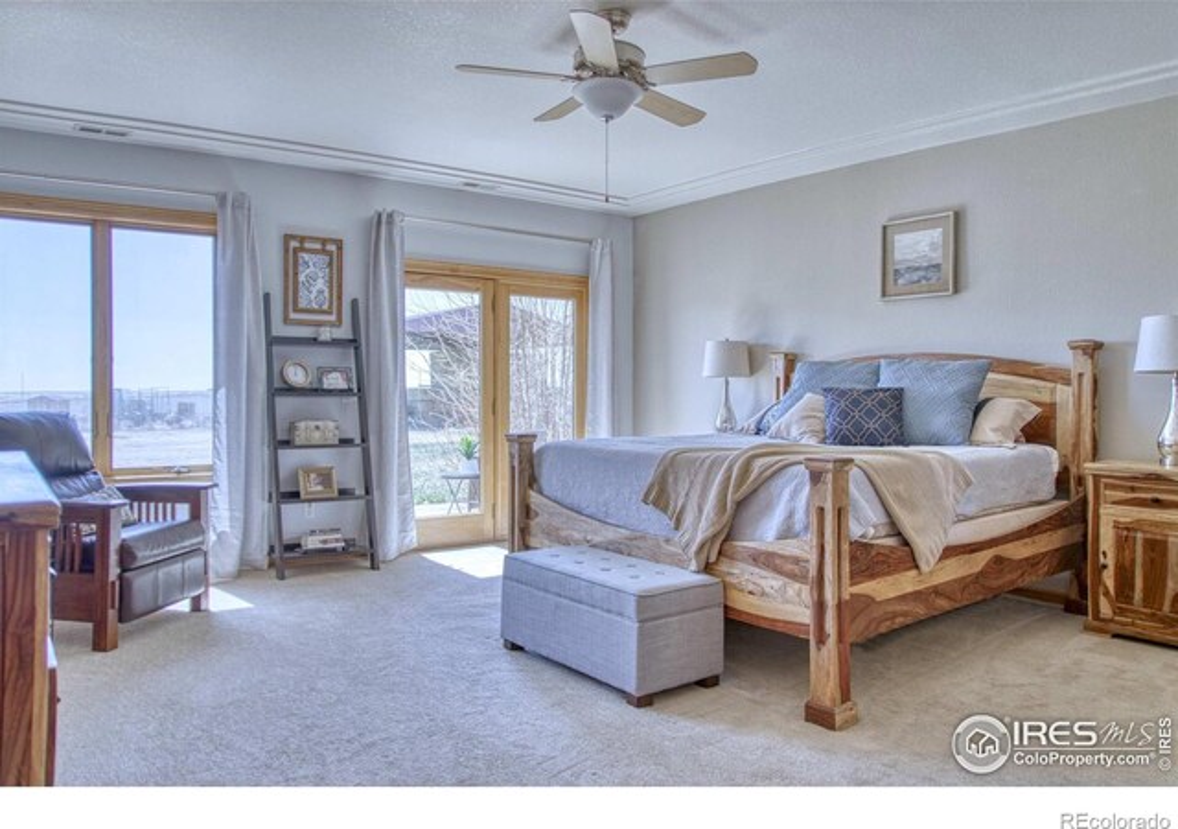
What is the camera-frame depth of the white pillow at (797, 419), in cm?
469.9
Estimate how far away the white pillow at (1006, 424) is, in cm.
422.3
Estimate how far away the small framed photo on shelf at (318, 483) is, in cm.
530.5
